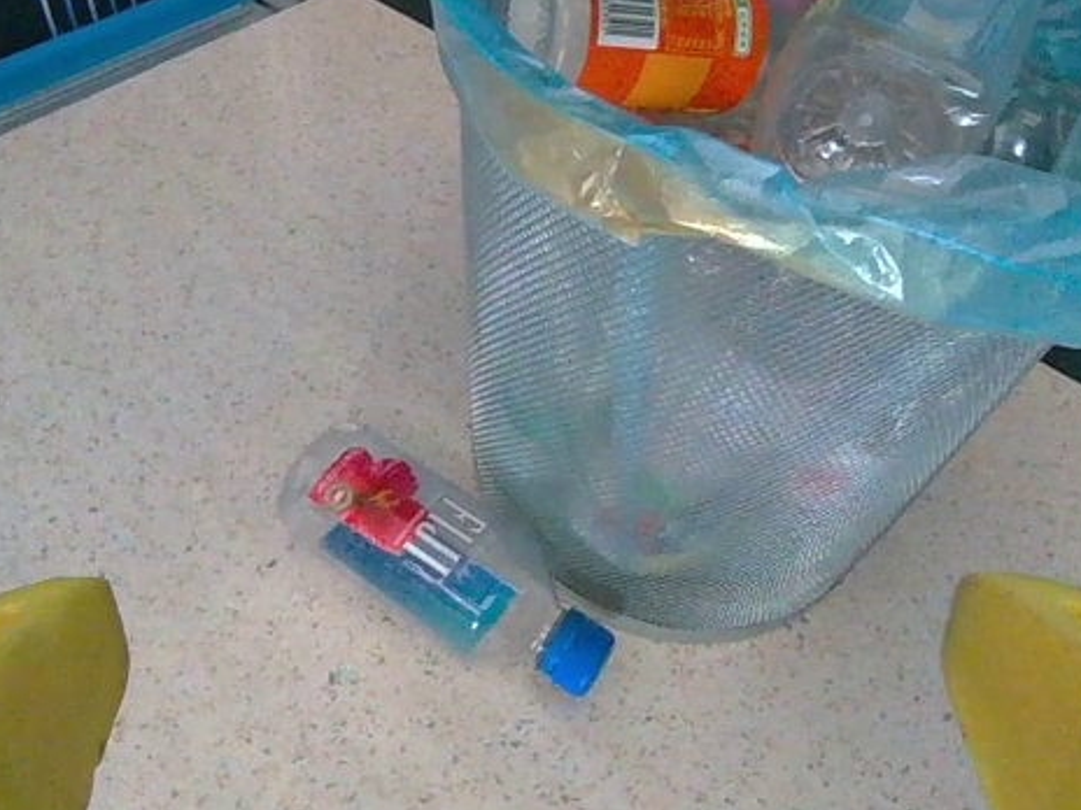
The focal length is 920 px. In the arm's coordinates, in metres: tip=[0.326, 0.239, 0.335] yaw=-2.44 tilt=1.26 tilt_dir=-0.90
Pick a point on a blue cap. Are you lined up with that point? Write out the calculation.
Blue cap: pixel (578, 645)
Where the gripper would land if lowered straight down: below the picture
Offset right in the picture ~ 0.047 m
Offset up in the picture ~ 0.125 m
Picture right, in the arm's axes = (cos(yaw), sin(yaw)) = (cos(-2.44), sin(-2.44)) = (-0.764, -0.645)
Picture up, in the arm's axes = (-sin(yaw), cos(yaw)) = (0.645, -0.764)
Move = offset right * picture right + offset up * picture up = 0.047 * (-0.764, -0.645) + 0.125 * (0.645, -0.764) = (0.045, -0.126) m
Target = tip + move = (0.326, 0.239) + (0.045, -0.126) = (0.371, 0.113) m
Distance to move = sqrt(0.045**2 + (-0.126)**2) = 0.134 m
Lined up (within 0.02 m)? 0.134 >= 0.02, so no
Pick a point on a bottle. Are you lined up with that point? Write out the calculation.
Bottle: pixel (378, 508)
Where the gripper would land if lowered straight down: below the picture
Offset right in the picture ~ -0.041 m
Offset up in the picture ~ 0.176 m
Picture right, in the arm's axes = (cos(yaw), sin(yaw)) = (cos(-2.44), sin(-2.44)) = (-0.764, -0.645)
Picture up, in the arm's axes = (-sin(yaw), cos(yaw)) = (0.645, -0.764)
Move = offset right * picture right + offset up * picture up = -0.041 * (-0.764, -0.645) + 0.176 * (0.645, -0.764) = (0.145, -0.108) m
Target = tip + move = (0.326, 0.239) + (0.145, -0.108) = (0.471, 0.131) m
Distance to move = sqrt(0.145**2 + (-0.108)**2) = 0.181 m
Lined up (within 0.02 m)? 0.181 >= 0.02, so no
